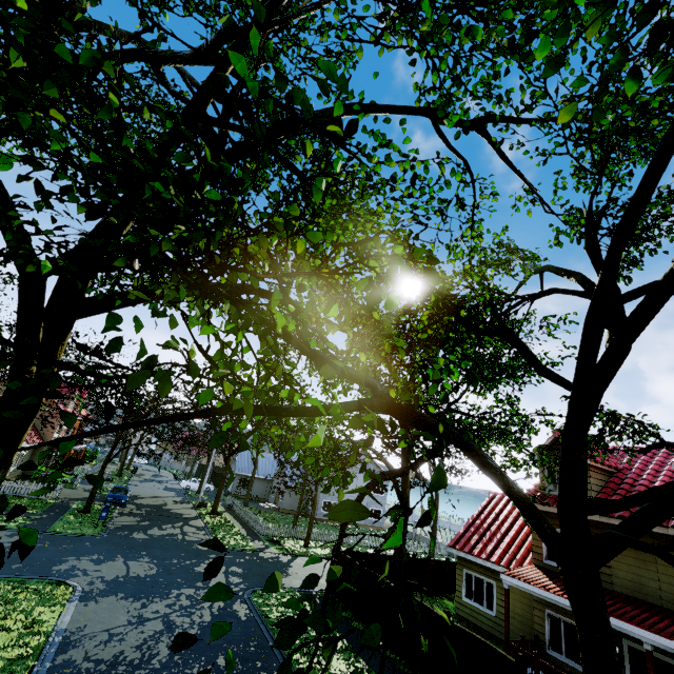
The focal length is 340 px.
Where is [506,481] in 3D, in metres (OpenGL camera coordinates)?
(2.58, -2.21, -5.14)

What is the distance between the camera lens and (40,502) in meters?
24.0

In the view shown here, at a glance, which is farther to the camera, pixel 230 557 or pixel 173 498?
pixel 173 498

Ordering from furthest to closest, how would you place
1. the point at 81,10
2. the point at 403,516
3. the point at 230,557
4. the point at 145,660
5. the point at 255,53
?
the point at 230,557 → the point at 81,10 → the point at 145,660 → the point at 255,53 → the point at 403,516

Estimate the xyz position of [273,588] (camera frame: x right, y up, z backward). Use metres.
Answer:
(-0.39, -1.53, -2.06)

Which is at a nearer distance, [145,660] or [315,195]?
[315,195]

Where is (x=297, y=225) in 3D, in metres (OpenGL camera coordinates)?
(-0.63, 1.77, -5.36)

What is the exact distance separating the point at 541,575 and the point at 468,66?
17.7 m

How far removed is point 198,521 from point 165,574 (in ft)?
46.5

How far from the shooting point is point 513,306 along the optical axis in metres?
8.97

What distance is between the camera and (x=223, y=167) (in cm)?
261

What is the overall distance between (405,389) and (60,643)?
1358 cm

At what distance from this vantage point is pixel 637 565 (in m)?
11.6

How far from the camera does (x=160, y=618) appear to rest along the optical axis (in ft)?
41.0

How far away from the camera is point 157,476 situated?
56.6 metres

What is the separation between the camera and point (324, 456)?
18641 millimetres

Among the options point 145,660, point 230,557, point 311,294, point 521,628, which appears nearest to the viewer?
point 311,294

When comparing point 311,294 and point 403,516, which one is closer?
point 403,516

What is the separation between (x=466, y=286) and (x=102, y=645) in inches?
595

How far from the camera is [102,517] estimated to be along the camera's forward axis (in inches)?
877

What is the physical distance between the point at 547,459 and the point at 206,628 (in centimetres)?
1336

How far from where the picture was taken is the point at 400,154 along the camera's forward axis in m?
8.56

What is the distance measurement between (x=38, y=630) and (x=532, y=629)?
1842 centimetres
